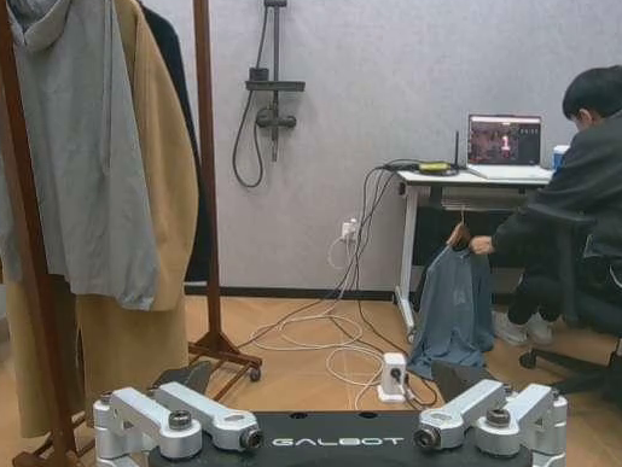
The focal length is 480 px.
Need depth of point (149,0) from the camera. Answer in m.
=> 2.23
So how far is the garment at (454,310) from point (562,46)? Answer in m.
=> 1.40
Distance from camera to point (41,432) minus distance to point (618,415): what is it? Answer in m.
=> -0.46
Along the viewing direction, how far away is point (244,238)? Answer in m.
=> 2.53
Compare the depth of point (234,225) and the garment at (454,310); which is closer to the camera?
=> garment at (454,310)
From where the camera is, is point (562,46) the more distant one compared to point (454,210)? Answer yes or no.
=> Yes.
